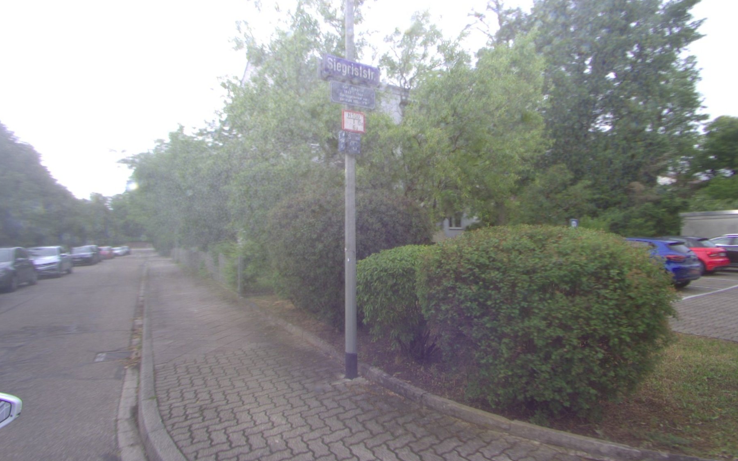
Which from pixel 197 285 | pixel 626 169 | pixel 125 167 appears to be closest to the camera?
pixel 197 285

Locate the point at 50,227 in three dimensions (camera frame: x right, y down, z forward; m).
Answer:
(-27.20, -0.21, 34.92)

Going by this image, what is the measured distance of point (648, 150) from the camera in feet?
66.8

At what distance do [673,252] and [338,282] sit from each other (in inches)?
403

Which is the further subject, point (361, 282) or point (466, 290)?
point (361, 282)

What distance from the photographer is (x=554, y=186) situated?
51.1ft

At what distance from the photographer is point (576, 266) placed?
2650mm

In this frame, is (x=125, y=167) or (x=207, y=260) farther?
(x=125, y=167)

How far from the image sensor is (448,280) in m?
3.15

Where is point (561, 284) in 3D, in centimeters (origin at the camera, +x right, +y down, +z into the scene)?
(129, 35, 265)

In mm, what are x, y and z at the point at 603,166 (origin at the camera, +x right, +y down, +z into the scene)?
(12084, -3158, 20549)

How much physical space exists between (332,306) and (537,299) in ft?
11.6

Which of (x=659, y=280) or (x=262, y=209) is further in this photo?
(x=262, y=209)

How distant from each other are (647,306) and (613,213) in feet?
67.2

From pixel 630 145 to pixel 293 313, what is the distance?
2044cm

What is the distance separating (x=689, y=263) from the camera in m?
10.6

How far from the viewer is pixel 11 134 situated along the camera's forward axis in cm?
3353

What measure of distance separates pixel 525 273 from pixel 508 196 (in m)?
5.52

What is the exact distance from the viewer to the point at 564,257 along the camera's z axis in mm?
2803

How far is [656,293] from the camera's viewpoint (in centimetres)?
257

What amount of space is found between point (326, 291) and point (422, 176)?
3.04m

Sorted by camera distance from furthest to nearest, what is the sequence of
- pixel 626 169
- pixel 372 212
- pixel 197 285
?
pixel 626 169, pixel 197 285, pixel 372 212

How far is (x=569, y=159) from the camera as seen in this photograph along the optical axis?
2678cm
